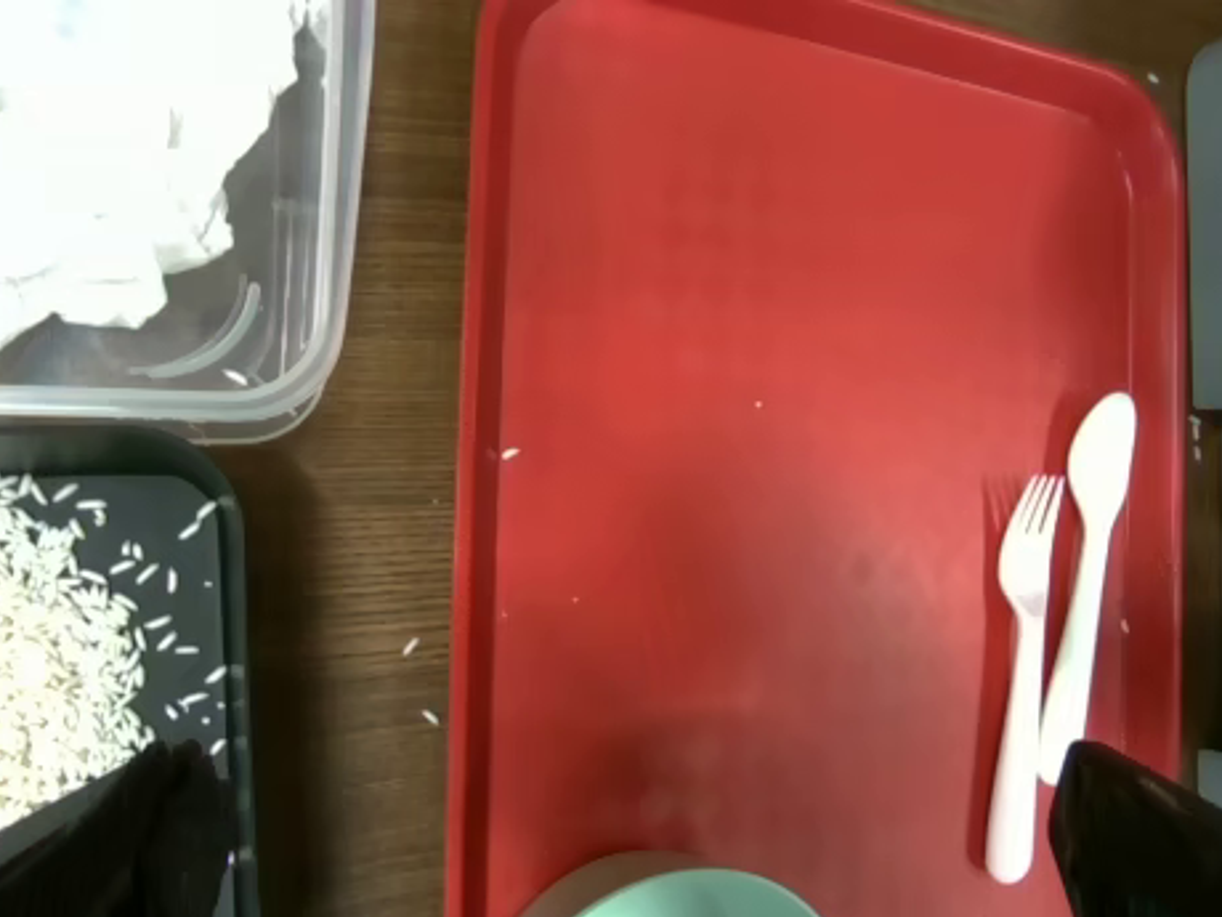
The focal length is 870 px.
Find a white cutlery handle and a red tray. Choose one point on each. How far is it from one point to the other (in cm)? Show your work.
White cutlery handle: pixel (1016, 769), depth ~ 33.1 cm
Red tray: pixel (827, 200), depth ~ 31.5 cm
Offset across the image ~ 22.7 cm
Depth offset = 33.1 - 31.5 = 1.6 cm
Total distance = sqrt(offset across the image**2 + depth offset**2) = sqrt(22.7**2 + 1.6**2) = 22.8 cm
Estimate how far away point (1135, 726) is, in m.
0.36
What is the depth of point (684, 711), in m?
0.29
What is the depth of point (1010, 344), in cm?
34.4
